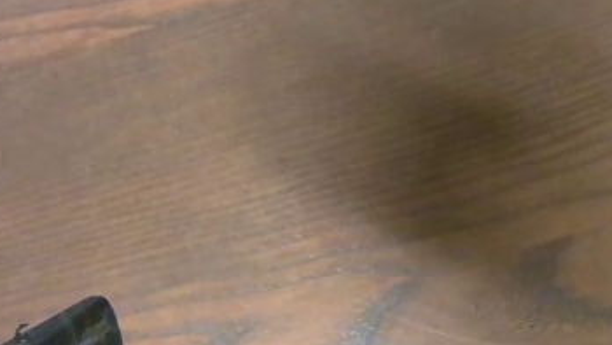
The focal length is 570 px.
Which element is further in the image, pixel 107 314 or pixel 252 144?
pixel 252 144

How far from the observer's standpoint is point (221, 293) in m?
0.293

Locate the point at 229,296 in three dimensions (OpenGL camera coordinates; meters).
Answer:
(-0.036, -0.061, -0.292)

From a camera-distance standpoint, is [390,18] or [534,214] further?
[390,18]

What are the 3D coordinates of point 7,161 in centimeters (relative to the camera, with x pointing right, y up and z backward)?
(-16.4, 0.7, -34.2)

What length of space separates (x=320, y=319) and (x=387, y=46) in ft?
0.490

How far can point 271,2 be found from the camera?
0.336 m

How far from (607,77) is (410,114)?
10.7cm

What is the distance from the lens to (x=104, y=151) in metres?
0.331

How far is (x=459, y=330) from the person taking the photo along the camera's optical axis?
0.860 feet

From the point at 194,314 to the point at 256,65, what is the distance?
0.136 meters

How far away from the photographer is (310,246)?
290 mm

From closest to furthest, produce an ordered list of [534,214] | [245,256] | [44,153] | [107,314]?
[107,314], [534,214], [245,256], [44,153]

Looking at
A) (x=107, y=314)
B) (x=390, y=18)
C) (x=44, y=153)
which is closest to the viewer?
(x=107, y=314)

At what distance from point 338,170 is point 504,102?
0.311 feet

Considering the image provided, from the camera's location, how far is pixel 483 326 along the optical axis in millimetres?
260

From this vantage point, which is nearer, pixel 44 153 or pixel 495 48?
pixel 495 48

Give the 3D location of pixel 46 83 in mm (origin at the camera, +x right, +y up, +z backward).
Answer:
(-149, 53, -352)

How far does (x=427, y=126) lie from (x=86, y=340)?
228 mm

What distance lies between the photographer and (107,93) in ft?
1.120

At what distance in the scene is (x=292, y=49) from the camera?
324mm

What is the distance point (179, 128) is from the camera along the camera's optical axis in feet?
1.066

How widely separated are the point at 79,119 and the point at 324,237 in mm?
158
